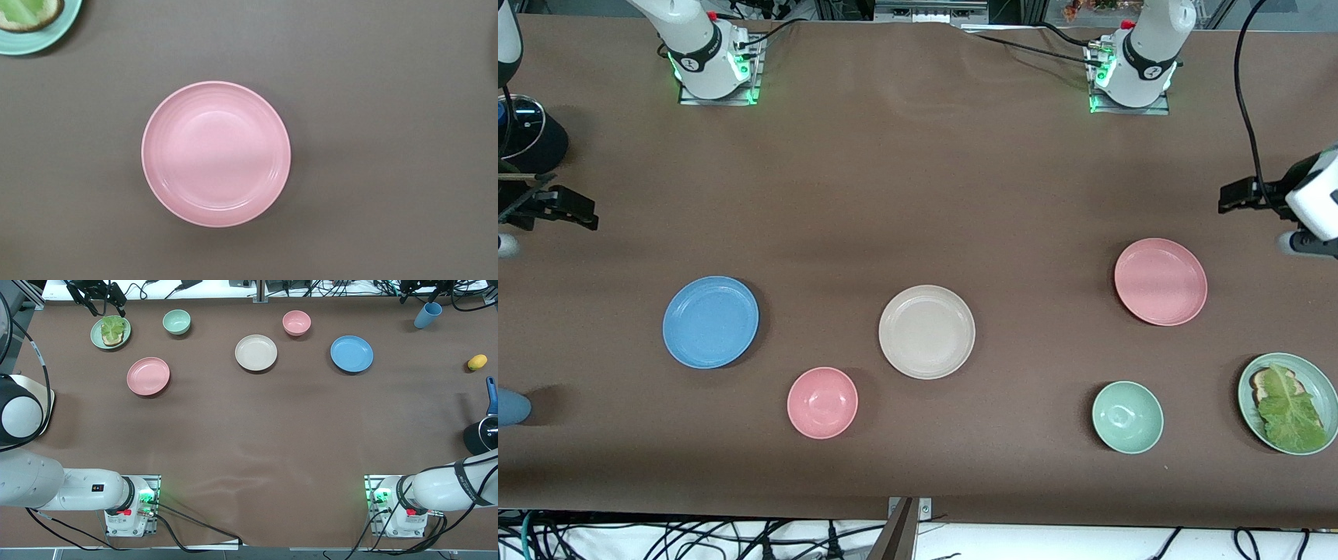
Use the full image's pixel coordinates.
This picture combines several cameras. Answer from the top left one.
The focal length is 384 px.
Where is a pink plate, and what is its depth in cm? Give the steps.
Position in the image: (216, 153)
Endpoints: (141, 154), (291, 154)
Size in pixels = 291 - 141 = 150 px
Real size ≈ 19.9 cm
Depth = focal length × real size / size in pixels = 384 × 19.9 / 150 = 50.9 cm
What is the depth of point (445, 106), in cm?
52.0
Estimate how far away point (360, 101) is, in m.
0.52
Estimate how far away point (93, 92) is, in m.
0.51
